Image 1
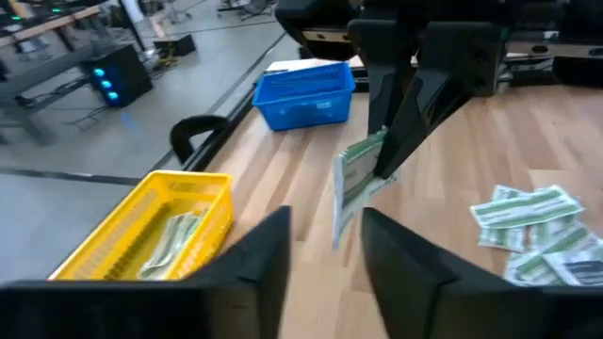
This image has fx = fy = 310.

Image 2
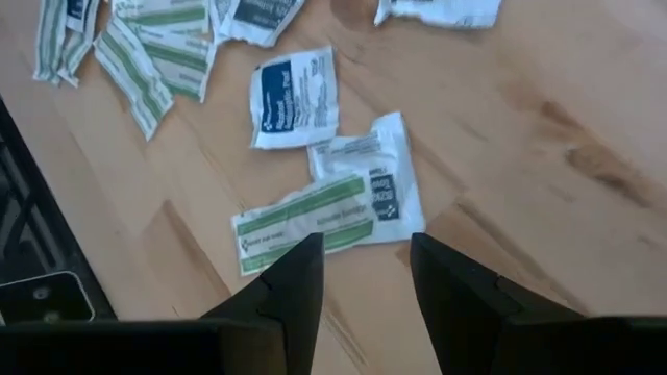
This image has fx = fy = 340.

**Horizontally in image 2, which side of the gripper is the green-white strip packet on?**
Left.

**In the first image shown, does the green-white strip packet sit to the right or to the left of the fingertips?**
Right.

